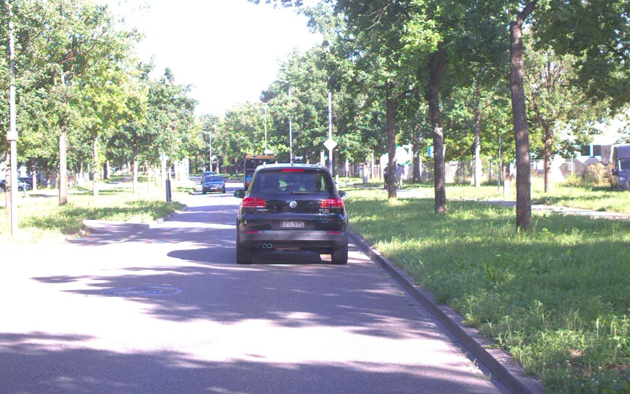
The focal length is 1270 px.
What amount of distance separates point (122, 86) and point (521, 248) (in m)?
38.7

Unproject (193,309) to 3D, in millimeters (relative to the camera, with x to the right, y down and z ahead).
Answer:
(-1374, 1253, 14342)

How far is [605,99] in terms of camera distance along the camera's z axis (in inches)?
1757

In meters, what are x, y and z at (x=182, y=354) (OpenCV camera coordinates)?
(-1.12, 1.32, 10.72)

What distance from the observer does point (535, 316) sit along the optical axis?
1115 centimetres

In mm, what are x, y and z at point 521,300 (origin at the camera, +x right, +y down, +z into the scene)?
(2058, 1017, 12648)

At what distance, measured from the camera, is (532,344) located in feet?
33.3

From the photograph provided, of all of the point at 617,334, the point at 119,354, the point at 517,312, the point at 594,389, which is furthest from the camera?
the point at 517,312

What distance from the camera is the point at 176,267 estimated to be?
66.8ft

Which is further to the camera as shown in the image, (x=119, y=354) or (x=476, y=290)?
(x=476, y=290)

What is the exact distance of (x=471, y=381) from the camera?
943 cm

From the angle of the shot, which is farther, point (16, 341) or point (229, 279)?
point (229, 279)

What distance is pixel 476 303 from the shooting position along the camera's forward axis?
1240 centimetres

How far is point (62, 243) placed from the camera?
96.7 ft

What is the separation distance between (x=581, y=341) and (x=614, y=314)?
787 millimetres

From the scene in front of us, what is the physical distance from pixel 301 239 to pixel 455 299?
6319mm

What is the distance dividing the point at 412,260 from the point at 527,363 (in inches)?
384

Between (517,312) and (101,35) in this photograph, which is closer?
(517,312)

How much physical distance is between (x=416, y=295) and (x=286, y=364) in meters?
6.00

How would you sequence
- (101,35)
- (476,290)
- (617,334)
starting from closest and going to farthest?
(617,334)
(476,290)
(101,35)

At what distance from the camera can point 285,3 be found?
33.4 m

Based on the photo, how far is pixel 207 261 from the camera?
2144 cm

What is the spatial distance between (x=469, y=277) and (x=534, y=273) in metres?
0.79
